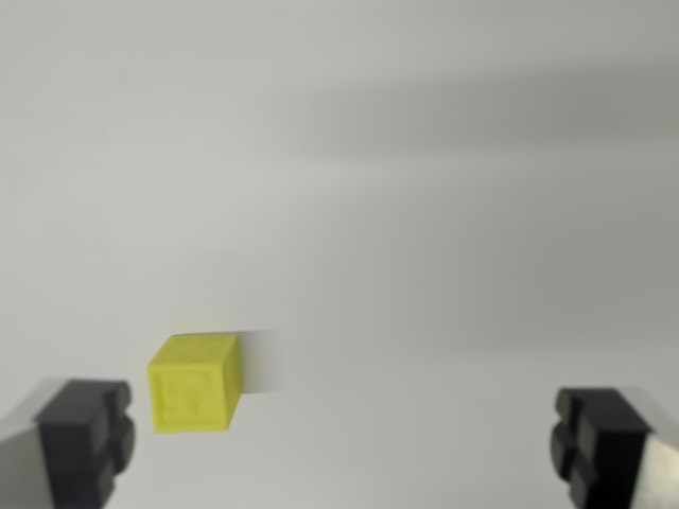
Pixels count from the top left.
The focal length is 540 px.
Question: Locate the yellow cube and estimate the distance from the camera (millimetres).
Answer: (194, 383), 392 mm

Question: Report the depth value at the white table located at (424, 212). (in millimetres) Answer in a sentence.
Answer: Measured from the camera, the white table located at (424, 212) is 412 mm away.

Question: Taking 240 mm as the threshold, is the point at (648, 313) beyond it from the camera? Write 1 for yes and 0 for no.
Answer: 1

